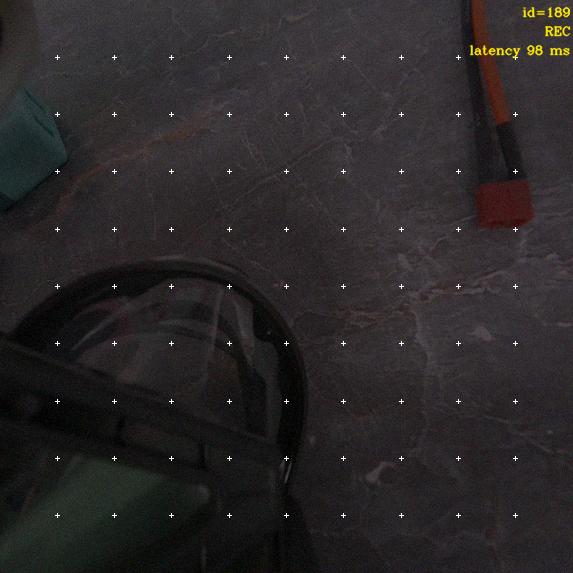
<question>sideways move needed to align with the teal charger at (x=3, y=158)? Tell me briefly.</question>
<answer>Maybe 0.115 metres to the left.</answer>
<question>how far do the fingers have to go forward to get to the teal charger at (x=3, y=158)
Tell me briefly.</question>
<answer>About 0.108 metres along the axis.</answer>
